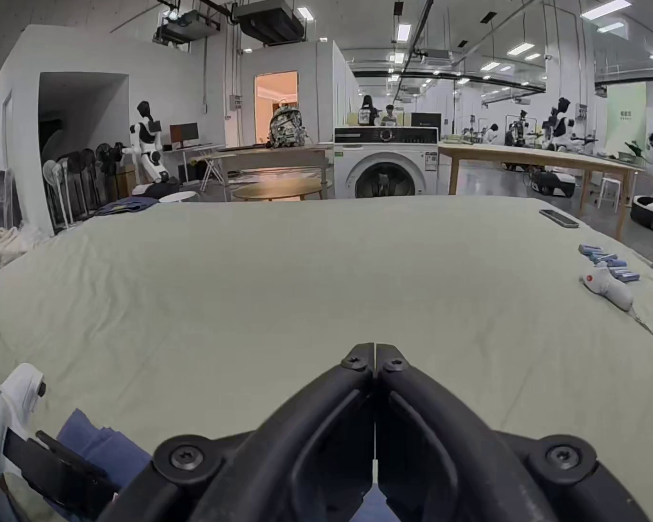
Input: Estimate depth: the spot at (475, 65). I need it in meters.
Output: about 5.813 m
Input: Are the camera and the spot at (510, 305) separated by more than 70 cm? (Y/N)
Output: N
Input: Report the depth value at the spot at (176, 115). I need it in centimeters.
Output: about 479.4 cm
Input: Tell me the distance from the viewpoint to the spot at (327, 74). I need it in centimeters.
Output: about 530.0 cm
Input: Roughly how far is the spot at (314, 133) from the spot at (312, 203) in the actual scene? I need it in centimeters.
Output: about 566.5 cm
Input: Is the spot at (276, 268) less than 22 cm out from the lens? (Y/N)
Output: N
